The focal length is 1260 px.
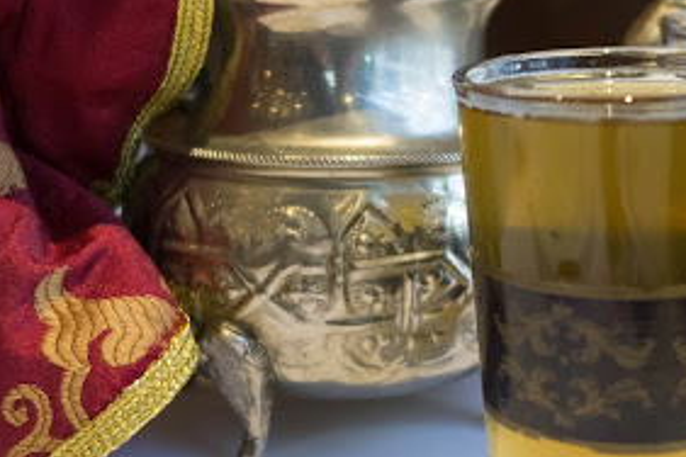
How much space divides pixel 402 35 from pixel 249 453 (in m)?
0.14

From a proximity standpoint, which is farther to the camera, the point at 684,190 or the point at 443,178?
the point at 443,178

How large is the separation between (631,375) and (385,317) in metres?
0.11

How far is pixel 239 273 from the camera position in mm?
402

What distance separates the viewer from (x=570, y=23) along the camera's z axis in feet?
3.76

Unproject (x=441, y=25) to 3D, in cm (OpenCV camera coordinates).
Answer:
(3, -7, 42)

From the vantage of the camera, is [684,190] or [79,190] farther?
[79,190]

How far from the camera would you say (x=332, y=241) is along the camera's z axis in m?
0.39

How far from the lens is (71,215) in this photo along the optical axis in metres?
0.42

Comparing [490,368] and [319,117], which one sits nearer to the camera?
[490,368]

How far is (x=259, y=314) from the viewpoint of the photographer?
40cm

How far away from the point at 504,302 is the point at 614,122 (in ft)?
0.20

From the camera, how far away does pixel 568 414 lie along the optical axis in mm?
314

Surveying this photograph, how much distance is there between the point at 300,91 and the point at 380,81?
0.03 metres

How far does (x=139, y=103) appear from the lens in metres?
0.42

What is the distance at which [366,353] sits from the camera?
40 centimetres

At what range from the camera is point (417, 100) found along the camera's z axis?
0.42m

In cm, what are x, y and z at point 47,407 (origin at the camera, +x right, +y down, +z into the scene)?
(-9, 5, 38)

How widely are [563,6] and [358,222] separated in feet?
2.63

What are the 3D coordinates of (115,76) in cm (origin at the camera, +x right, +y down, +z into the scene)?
(-7, -5, 41)

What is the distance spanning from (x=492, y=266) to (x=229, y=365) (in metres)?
0.11
